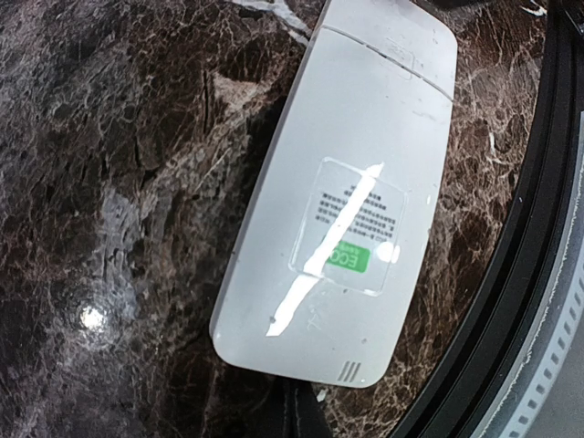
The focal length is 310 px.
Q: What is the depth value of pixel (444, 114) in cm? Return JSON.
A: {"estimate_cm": 9.4}
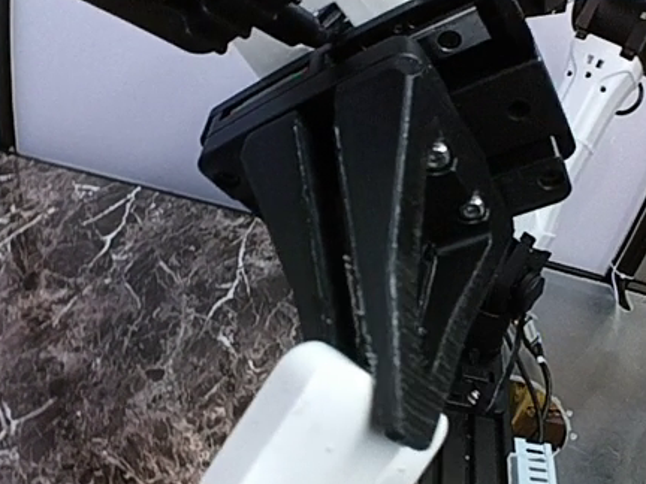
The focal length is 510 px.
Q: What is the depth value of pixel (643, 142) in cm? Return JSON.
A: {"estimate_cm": 58.3}
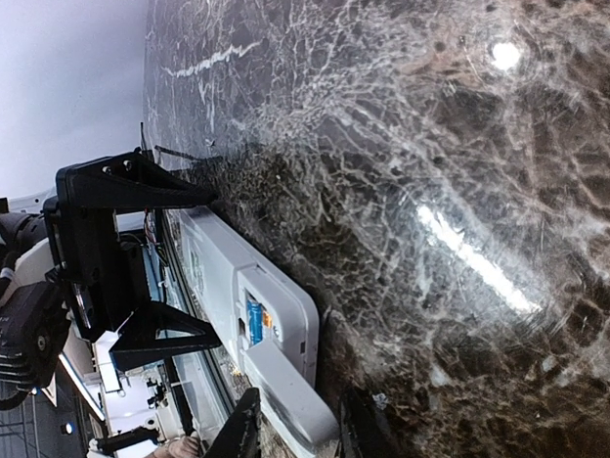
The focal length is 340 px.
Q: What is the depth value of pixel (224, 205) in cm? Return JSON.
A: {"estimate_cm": 17.1}
